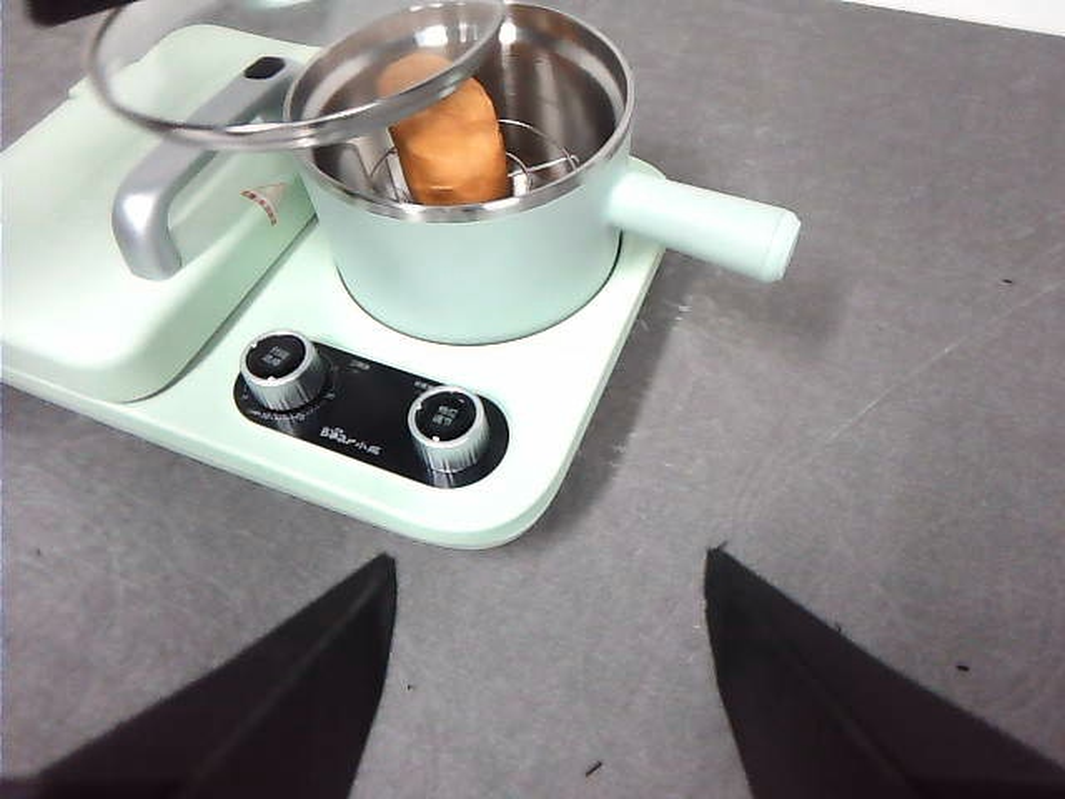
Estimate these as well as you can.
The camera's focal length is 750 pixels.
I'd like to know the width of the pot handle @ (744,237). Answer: roughly 0.028 metres
